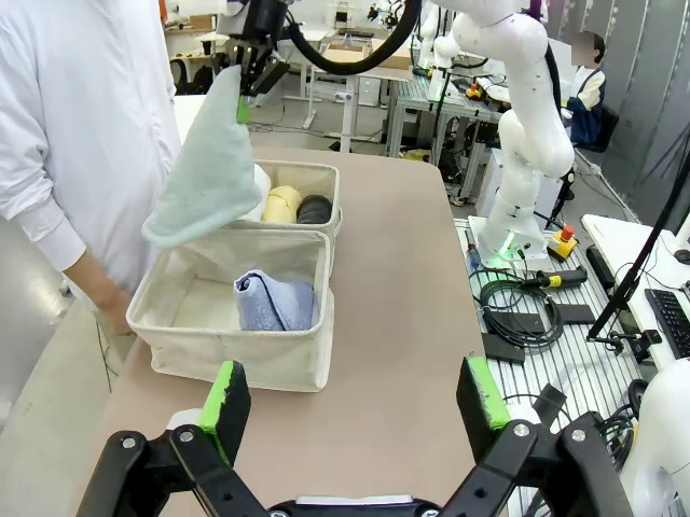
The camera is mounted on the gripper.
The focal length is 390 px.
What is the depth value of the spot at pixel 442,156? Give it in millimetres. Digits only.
2722

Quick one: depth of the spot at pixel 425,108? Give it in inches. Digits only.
82.0

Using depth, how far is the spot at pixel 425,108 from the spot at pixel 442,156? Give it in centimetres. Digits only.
69.7

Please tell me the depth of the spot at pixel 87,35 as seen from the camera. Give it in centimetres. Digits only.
46.9

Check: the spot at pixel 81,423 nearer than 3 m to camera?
yes

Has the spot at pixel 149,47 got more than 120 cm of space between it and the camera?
no

